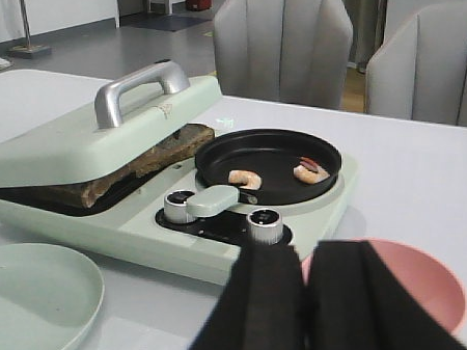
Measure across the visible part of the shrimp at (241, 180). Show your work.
Real span ≈ 3.5 cm
Endpoints: (228, 180), (261, 180)
Span in the image = 261 - 228 = 33 px
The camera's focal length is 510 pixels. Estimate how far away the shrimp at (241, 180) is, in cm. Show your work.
Distance from the camera = focal length · real span / span in the image = 510 · 3.5 / 33 = 54.1 cm
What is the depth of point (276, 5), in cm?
183.9
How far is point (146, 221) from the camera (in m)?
0.475
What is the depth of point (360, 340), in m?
0.081
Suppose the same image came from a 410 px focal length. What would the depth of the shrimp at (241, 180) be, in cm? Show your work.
Distance from the camera = focal length · real span / span in the image = 410 · 3.5 / 33 = 43.5 cm
